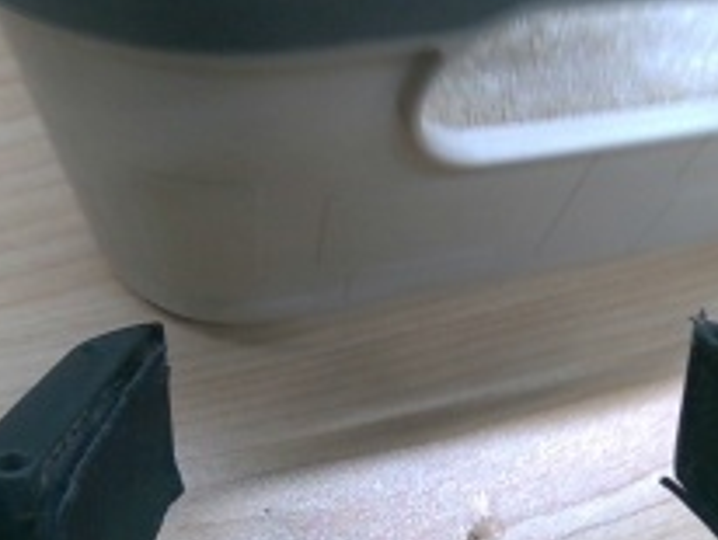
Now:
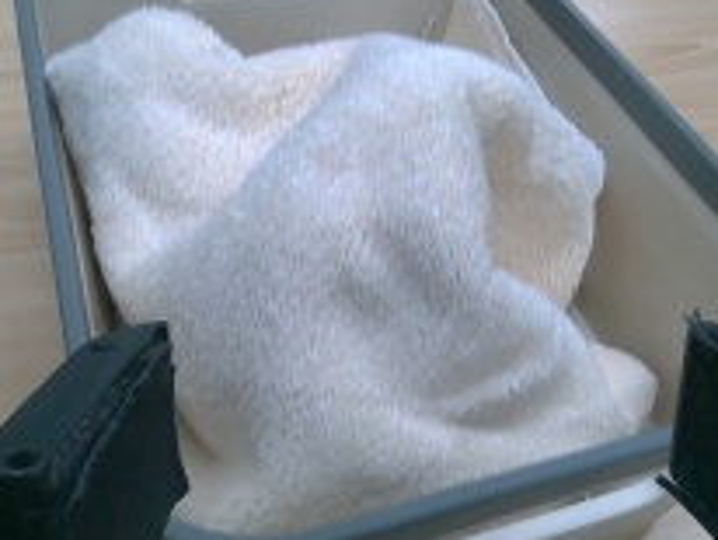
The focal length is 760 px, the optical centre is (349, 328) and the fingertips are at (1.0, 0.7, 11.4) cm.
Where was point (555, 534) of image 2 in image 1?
[715, 133]
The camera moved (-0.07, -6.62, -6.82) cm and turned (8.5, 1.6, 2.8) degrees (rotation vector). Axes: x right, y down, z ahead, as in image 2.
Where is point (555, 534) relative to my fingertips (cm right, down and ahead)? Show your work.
Same point in image 1: (715, 133)
Lens distortion: small
With the camera's turn undone = (715, 133) rotated by (-8.5, -1.6, -2.8) degrees = (673, 235)
Disparity in y = 235 - 534 = -299 px
Pixels from centre = 235 - 328 = -93 px
Depth = (focal length * move down - pixels from centre * move ahead) / disparity = (760 * (-6.62) - (-93) * (-6.82)) / (-299) = (-5031.2 - 634.26) / (-299) = -5665.46 / (-299) = 18.9 cm
Right of the camera = (x - centre x) * depth / focal length = (555 - 349) * 18.9 / 760 = 5.1 cm
Down from the camera = (y - centre y) * depth / focal length = (534 - 328) * 18.9 / 760 = 5.1 cm
Offset = (right, down, depth) - fingertips = (5.1, 5.1, 18.9) - (1.0, 0.7, 11.4) = (4.1, 4.4, 7.5) cm
Would the fingertips close on that exact spot? no
